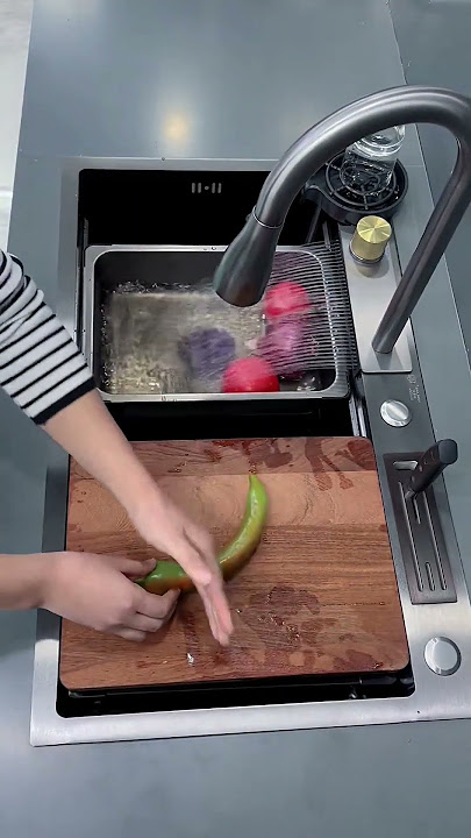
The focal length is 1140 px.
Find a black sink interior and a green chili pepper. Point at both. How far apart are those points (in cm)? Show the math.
Black sink interior: pixel (251, 417), depth ≈ 134.8 cm
Green chili pepper: pixel (228, 554), depth ≈ 116.0 cm
Difference in the image plane ≈ 14.3 cm
Depth difference = 134.8 − 116.0 = 18.8 cm
Distance = √(difference in the image plane² + depth difference²) = √(14.3² + 18.8²) = 23.6 cm
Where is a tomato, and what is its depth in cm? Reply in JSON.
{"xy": [249, 376], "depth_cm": 138.0}
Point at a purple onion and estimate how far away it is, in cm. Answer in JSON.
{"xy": [285, 347], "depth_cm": 140.8}
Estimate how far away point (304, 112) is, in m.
1.500
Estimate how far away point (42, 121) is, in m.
1.461
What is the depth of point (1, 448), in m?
1.244
